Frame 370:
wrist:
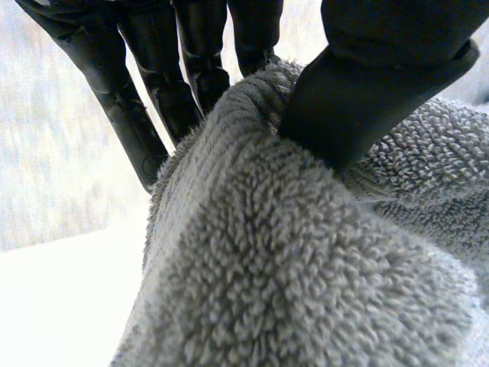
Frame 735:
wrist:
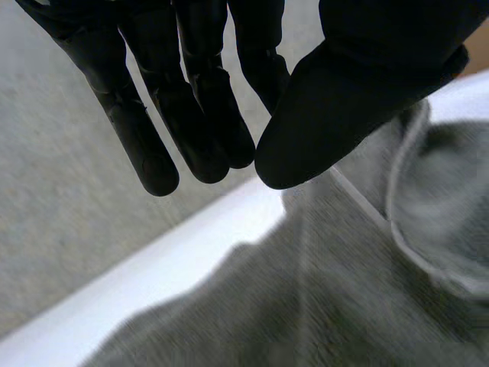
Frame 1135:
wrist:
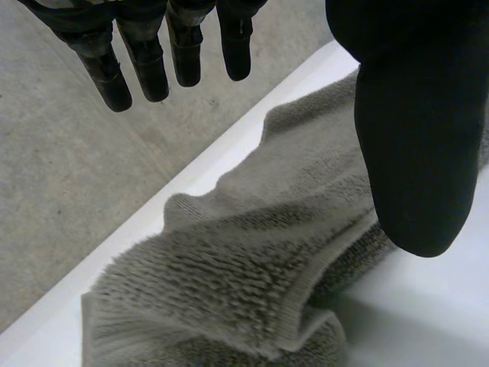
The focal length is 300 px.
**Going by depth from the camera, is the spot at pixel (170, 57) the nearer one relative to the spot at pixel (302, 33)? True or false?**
True.

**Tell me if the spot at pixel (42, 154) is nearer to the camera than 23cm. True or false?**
False.

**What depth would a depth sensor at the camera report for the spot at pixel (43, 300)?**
54.3cm.

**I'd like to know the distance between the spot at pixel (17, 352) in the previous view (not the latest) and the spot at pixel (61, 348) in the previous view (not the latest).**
12.5cm.

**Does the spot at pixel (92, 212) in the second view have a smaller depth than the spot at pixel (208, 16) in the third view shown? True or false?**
True.

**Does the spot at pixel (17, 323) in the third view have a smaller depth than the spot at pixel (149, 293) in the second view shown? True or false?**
False.

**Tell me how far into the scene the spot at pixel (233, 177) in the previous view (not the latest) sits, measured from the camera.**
78.1cm.

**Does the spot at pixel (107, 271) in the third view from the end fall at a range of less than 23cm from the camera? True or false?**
False.

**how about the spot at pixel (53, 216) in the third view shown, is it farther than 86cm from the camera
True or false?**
False.

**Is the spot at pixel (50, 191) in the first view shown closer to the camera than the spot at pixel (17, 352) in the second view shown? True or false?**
False.

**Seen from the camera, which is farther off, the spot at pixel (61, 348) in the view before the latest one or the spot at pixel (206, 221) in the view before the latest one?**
The spot at pixel (206, 221) in the view before the latest one.

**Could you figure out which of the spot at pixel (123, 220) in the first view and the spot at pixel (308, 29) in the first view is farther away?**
The spot at pixel (308, 29) in the first view.

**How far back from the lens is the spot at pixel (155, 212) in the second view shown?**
68.9cm.

